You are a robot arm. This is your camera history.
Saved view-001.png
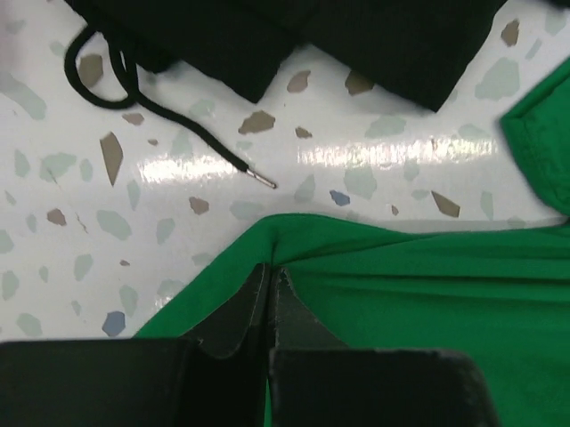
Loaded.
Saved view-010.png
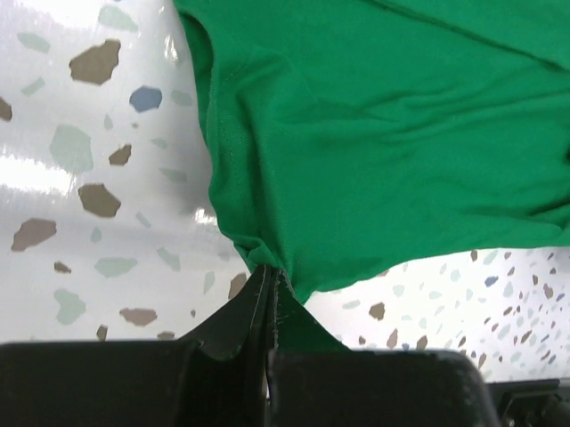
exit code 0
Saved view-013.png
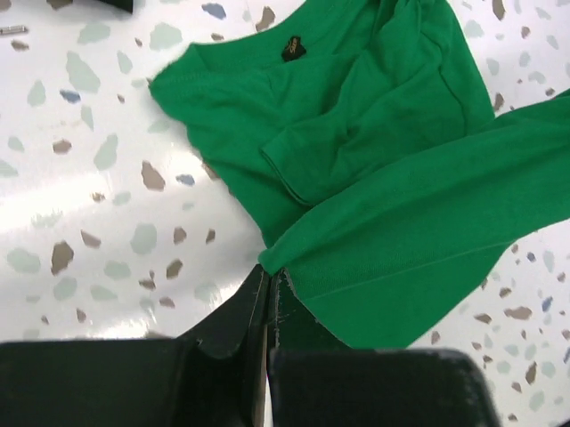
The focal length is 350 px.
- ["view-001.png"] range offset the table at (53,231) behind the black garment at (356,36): 49 mm.
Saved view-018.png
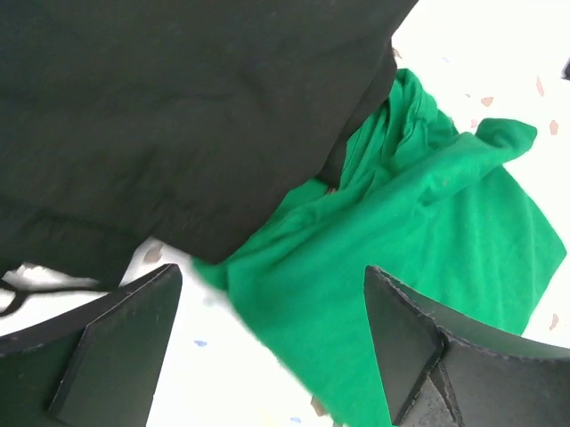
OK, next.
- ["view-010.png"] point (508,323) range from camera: 384 mm.
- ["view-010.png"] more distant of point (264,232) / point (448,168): Point (448,168).
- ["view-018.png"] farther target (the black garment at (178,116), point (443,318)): The black garment at (178,116).
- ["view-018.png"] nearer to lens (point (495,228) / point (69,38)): Point (69,38).
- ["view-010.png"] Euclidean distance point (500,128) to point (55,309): 336 mm.
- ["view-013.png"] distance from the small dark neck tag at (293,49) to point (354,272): 170 mm.
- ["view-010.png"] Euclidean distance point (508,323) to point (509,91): 256 mm.
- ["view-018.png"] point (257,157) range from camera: 185 mm.
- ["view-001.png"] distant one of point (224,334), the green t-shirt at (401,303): The green t-shirt at (401,303).
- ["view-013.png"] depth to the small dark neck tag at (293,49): 239 mm.
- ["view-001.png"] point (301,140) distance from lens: 176 mm.
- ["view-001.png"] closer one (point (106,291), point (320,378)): Point (320,378).
